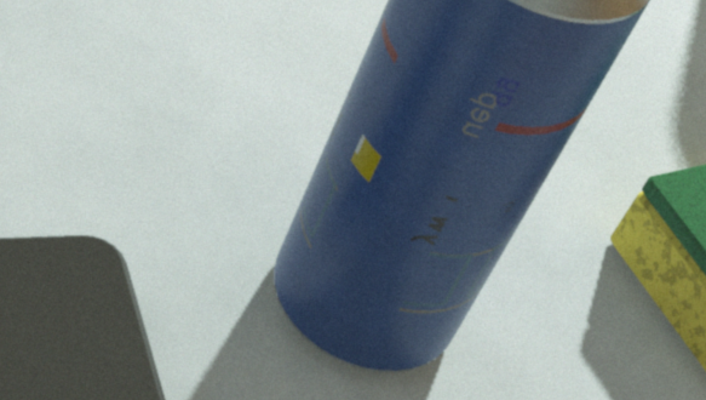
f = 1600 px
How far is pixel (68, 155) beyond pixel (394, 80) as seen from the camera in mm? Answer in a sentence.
With pixel (394, 80) set to zero depth, pixel (68, 155) sits at 80 mm.
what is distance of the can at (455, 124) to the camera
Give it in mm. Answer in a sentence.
Measured from the camera, the can at (455, 124) is 357 mm away.
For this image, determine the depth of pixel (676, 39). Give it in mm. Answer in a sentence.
The z-distance from the camera to pixel (676, 39) is 574 mm.
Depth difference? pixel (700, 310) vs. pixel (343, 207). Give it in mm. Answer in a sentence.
Behind pixel (343, 207), at a greater camera distance, sits pixel (700, 310), by 69 mm.
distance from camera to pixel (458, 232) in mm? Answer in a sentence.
Measured from the camera, pixel (458, 232) is 381 mm away.
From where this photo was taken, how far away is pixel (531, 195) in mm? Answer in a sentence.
The picture puts pixel (531, 195) at a depth of 384 mm.
